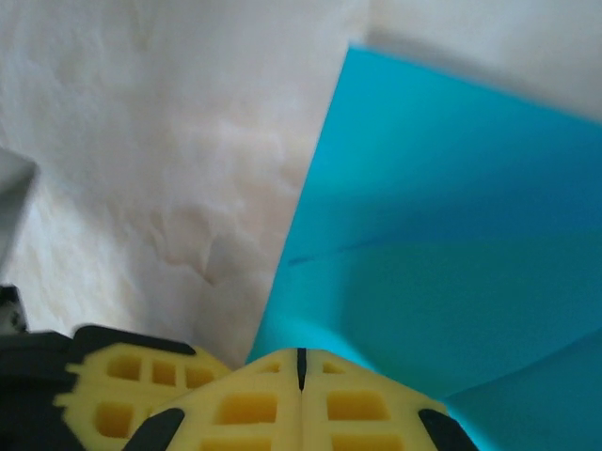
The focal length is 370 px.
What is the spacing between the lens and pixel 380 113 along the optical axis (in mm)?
89

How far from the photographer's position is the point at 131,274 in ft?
0.58

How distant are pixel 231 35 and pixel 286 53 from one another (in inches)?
0.93

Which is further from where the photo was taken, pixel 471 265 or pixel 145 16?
pixel 145 16

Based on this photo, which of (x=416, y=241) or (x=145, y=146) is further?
(x=145, y=146)

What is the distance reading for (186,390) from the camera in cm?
11.5

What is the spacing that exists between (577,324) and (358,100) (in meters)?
0.07

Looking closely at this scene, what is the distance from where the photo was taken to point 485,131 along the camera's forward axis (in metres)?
0.08

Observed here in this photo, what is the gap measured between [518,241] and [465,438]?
4.0 centimetres

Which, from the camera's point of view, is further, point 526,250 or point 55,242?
point 55,242

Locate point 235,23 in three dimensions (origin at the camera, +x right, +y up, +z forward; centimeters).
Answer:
(-2.0, 6.4, 11.3)

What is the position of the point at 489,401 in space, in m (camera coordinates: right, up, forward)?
(0.043, -0.039, 0.083)

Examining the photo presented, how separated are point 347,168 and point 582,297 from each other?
0.189ft

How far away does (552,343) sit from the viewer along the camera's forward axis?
0.07m

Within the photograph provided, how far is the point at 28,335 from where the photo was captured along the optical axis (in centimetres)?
10.9

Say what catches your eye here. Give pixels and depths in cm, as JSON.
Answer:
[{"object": "paper", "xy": [451, 235], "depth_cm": 8.3}]

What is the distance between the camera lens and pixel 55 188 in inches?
8.51

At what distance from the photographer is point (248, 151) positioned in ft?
0.39
